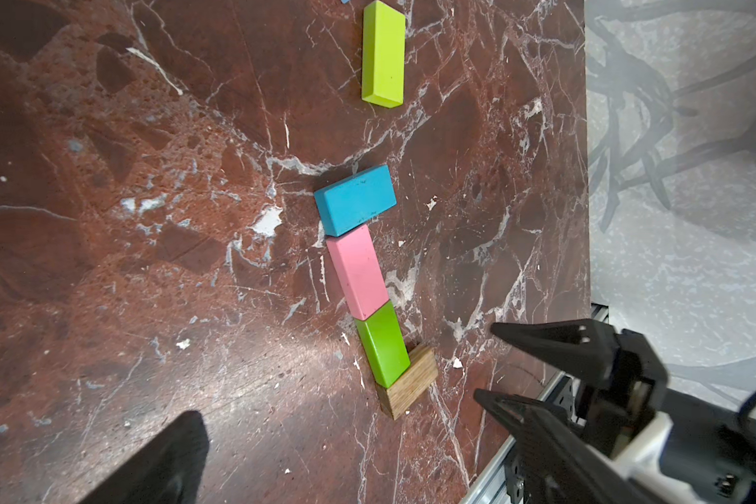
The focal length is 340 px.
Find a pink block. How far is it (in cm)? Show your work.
Location: (350, 248)
Edge pixels: (346, 233), (374, 313)
Span in pixels = √((374 - 346)² + (313 - 233)²) = 85 px
Real span ≈ 6.0 cm
Depth = focal length · real span / span in pixels = 340 · 6.0 / 85 = 24.0 cm
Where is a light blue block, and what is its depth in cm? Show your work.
Location: (353, 200)
Edge pixels: (347, 178), (366, 222)
Span in pixels = √((366 - 347)² + (222 - 178)²) = 48 px
Real span ≈ 3.2 cm
Depth = focal length · real span / span in pixels = 340 · 3.2 / 48 = 22.7 cm
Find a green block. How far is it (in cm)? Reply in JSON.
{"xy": [380, 333], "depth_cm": 25.3}
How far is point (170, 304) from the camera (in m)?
0.175
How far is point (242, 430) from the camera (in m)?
0.204
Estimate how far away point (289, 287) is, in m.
0.219
